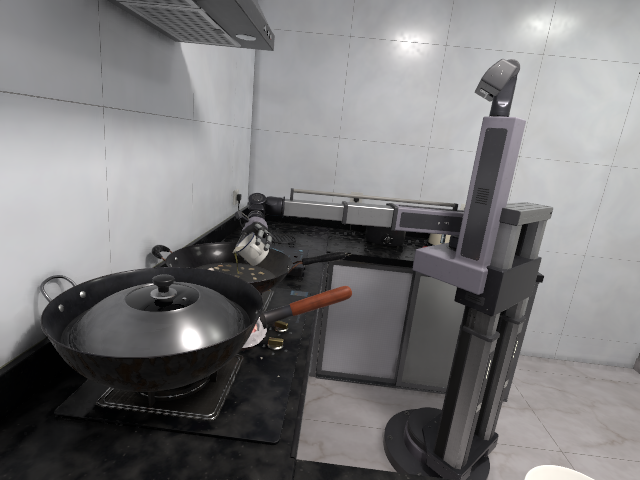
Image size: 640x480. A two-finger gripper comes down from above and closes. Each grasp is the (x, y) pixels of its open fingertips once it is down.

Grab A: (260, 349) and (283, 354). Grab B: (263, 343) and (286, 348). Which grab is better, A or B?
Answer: B

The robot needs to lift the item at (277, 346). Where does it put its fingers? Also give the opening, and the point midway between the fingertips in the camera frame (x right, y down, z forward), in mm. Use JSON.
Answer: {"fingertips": [[263, 344], [286, 348]], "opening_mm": 65, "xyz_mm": [-124, 294, 1024]}

